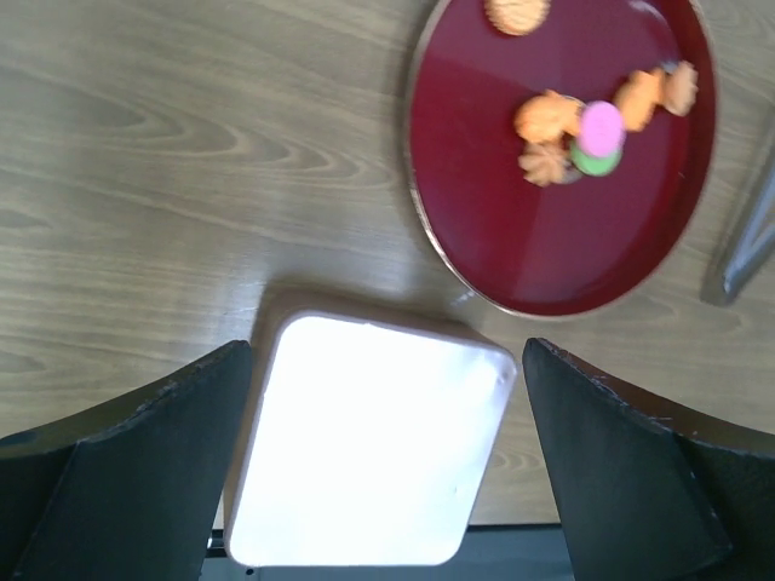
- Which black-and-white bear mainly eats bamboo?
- The giant panda
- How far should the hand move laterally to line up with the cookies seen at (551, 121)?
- right 12.6 centimetres
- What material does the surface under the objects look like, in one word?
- Wood
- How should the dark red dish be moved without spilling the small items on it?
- Hold it by the rim and keep it level while moving it slowly.
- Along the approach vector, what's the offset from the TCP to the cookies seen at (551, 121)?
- roughly 24.8 centimetres
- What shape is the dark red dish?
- The dark red dish is round.
